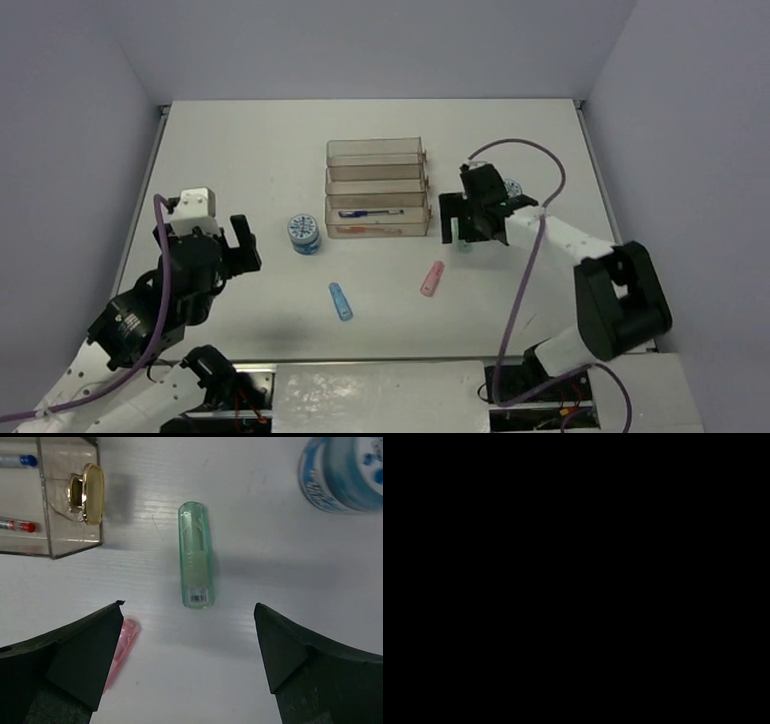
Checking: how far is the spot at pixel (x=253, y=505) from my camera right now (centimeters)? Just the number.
18.5
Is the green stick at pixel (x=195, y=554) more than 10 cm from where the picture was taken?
Yes
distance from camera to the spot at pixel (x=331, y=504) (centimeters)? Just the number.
15.1
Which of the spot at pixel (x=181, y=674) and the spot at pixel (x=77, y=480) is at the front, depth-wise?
spot at pixel (x=77, y=480)
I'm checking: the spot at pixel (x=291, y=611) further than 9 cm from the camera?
Yes
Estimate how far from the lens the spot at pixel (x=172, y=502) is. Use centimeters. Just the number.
18.9
